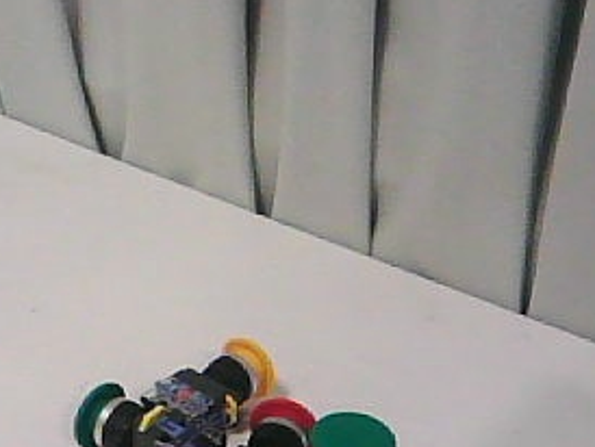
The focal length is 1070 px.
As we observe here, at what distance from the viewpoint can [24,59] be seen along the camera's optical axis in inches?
36.28

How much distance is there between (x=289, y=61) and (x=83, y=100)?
243 mm

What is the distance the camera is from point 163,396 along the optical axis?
0.554 metres

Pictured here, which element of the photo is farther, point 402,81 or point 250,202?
point 250,202

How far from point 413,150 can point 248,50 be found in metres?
0.149

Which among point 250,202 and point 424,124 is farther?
point 250,202

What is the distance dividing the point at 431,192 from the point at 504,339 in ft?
0.357

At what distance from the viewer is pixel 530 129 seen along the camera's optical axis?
0.657 m

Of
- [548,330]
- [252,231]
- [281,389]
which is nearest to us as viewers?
[281,389]

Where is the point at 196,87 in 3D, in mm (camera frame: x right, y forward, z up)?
(-77, 814, 102)

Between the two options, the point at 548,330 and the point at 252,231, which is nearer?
the point at 548,330

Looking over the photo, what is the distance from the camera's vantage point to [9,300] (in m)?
0.693

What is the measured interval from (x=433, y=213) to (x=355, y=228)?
2.79 inches

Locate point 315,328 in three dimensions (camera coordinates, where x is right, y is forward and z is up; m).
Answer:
(0.012, 0.690, -0.068)

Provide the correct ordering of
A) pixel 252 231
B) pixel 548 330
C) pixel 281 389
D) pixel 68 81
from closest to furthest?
pixel 281 389 < pixel 548 330 < pixel 252 231 < pixel 68 81

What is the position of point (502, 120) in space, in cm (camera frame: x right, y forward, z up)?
(12.2, 66.5, 6.1)

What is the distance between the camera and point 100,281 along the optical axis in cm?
72.4

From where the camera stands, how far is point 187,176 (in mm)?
862

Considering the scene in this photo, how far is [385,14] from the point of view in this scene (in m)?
0.706

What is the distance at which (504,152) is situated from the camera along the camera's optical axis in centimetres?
67.4

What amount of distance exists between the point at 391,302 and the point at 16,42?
0.416 metres

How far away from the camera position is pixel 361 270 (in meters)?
0.758

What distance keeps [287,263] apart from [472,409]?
0.192 metres
